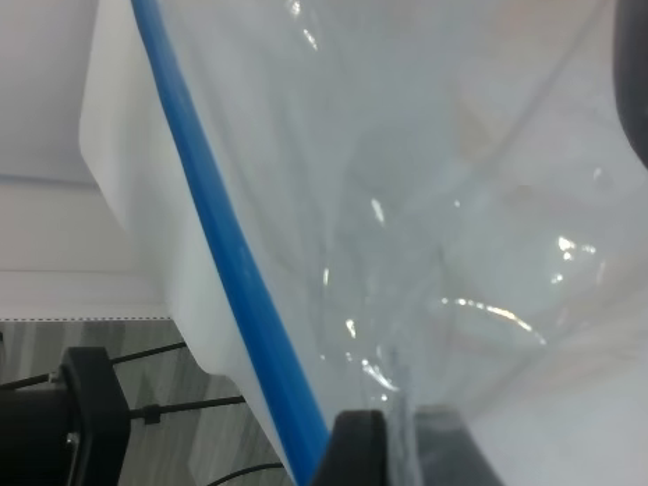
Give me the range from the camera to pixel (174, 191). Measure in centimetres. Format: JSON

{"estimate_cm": 65.5}

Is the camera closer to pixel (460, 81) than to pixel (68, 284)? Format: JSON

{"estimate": true}

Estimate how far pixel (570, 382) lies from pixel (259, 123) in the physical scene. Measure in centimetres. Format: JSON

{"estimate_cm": 26.0}

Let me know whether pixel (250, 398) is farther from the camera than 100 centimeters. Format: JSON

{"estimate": false}

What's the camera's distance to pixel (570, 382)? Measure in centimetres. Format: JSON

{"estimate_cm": 28.1}

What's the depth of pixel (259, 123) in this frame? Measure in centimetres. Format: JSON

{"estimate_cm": 48.1}

